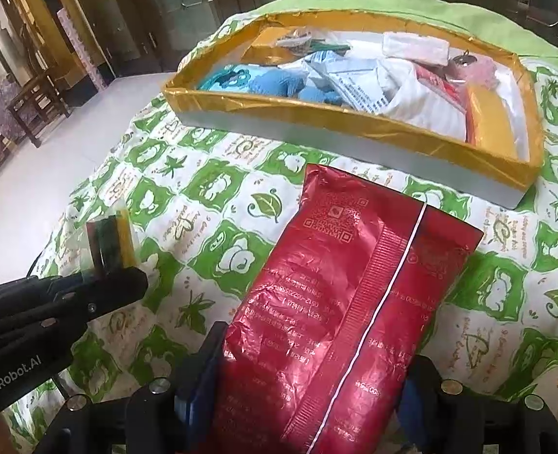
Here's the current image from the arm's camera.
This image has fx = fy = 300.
I need to know which of the point at (122, 300) and the point at (153, 94) is farther from the camera.
A. the point at (153, 94)
B. the point at (122, 300)
A
Which lies at the greater depth: the point at (506, 94) or the point at (418, 415)?
A. the point at (506, 94)
B. the point at (418, 415)
A
In this picture, how far from the camera is the point at (264, 185)?
A. 194mm
B. 891mm
C. 90mm
D. 415mm
A
From where this photo was taken, how far away is the point at (108, 324)?
A. 164mm
B. 111mm
A
Depth reading at the point at (274, 234)?
A. 173mm
B. 89mm
C. 46mm
A
